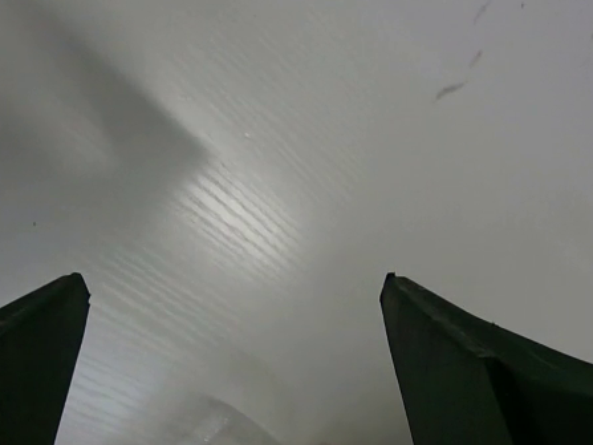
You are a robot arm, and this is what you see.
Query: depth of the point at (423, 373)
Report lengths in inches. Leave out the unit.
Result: 4.6
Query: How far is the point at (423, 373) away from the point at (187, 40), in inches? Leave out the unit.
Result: 5.7
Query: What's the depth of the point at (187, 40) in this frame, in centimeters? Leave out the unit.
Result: 19.4
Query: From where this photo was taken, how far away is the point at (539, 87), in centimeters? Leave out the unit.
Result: 28.8
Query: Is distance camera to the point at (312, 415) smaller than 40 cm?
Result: Yes
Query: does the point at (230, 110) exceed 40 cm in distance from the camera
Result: No
